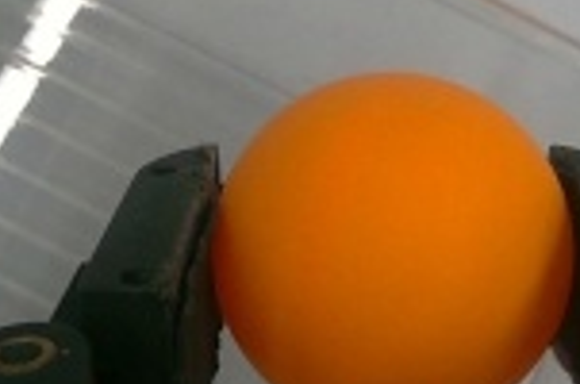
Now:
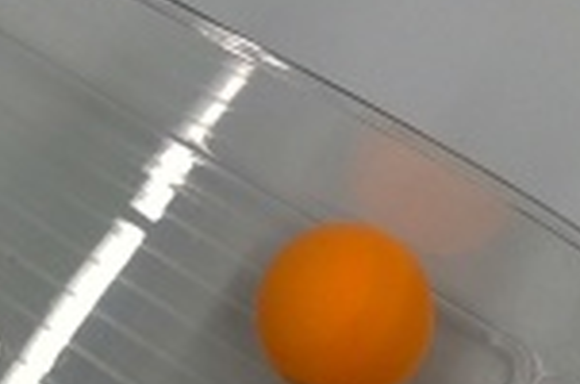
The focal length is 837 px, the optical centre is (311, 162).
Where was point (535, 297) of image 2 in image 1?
hidden
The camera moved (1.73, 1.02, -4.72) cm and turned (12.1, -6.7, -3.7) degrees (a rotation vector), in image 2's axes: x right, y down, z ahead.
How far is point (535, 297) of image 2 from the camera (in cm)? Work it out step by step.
Match in image 1: hidden, so can't triangulate
Depth ≈ 22.0 cm
